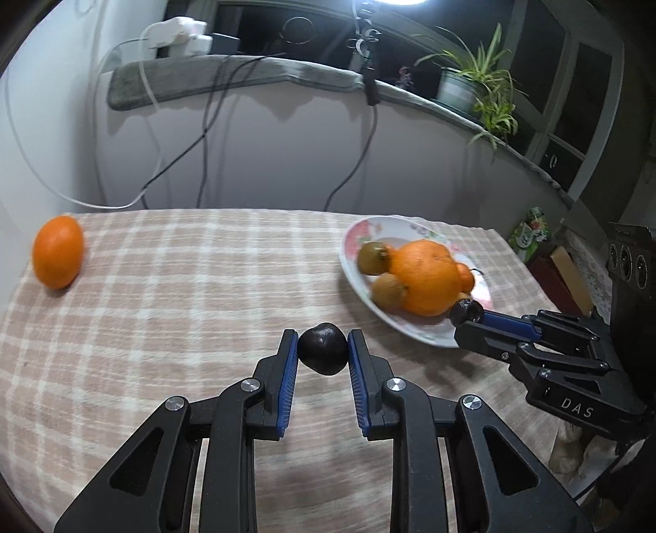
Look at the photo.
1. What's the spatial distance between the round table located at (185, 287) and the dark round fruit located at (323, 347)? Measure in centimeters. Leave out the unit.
14.9
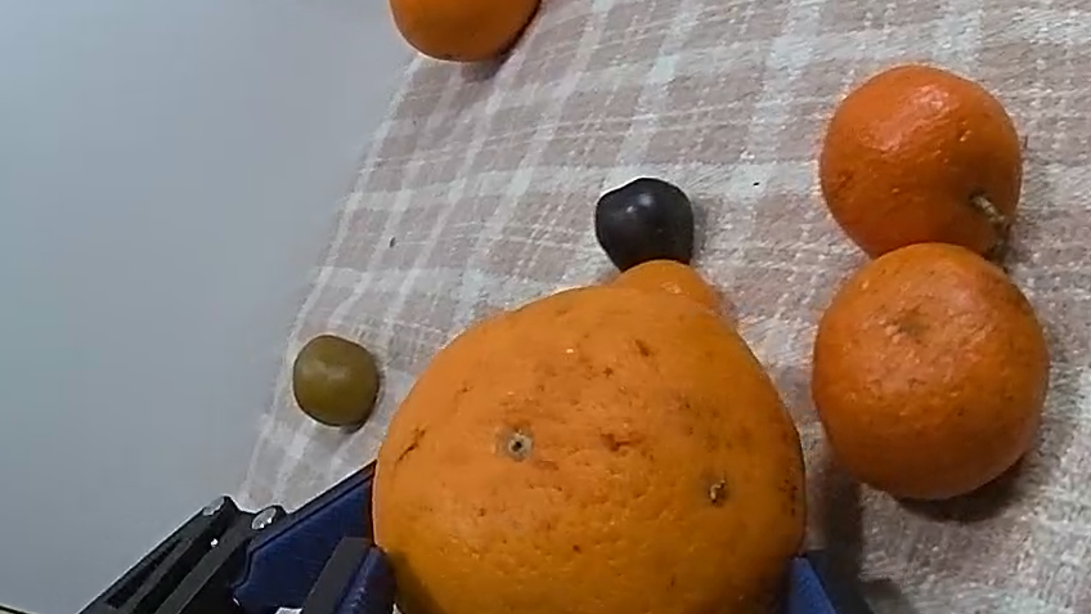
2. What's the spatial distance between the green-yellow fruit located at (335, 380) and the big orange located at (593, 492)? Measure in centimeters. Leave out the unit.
19.2
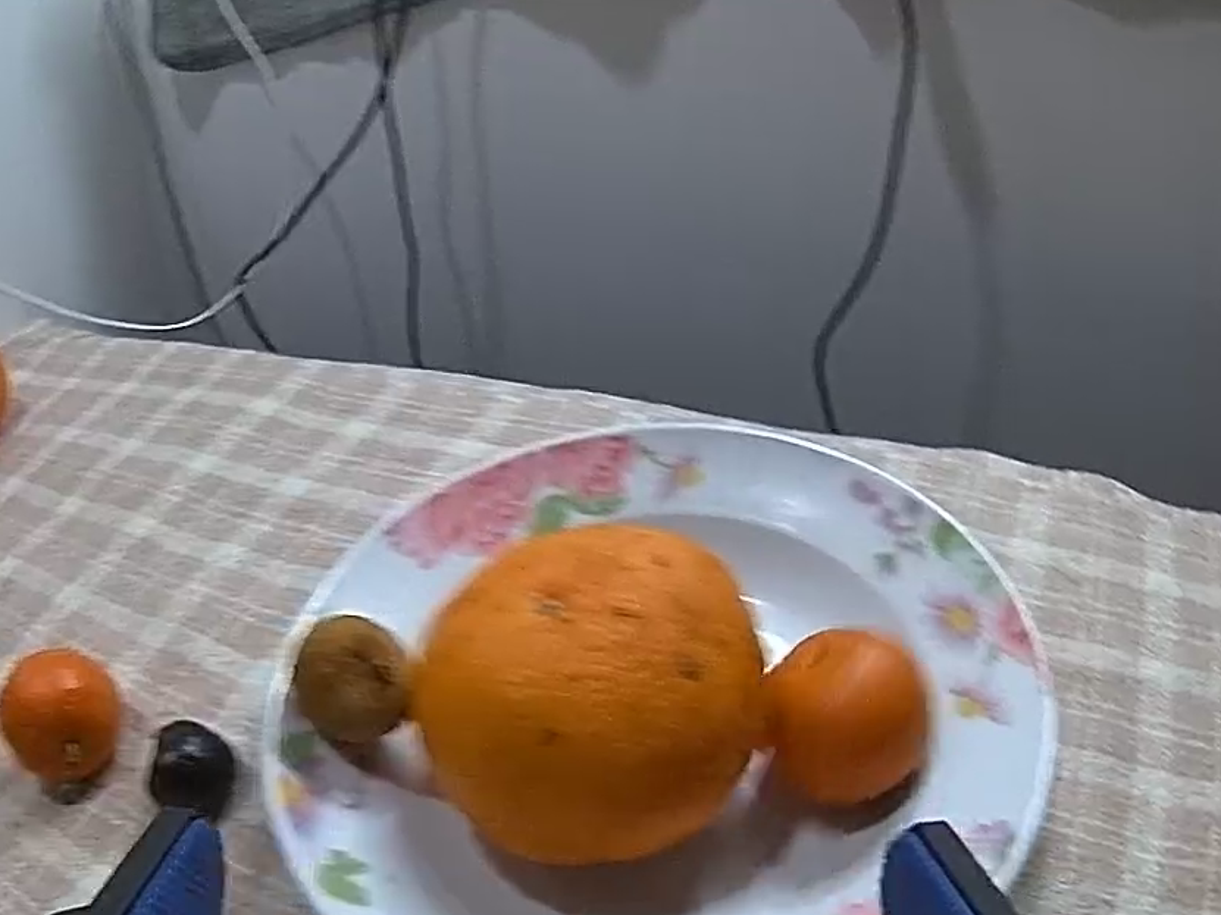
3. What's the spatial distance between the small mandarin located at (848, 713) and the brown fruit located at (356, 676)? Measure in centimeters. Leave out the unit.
10.1
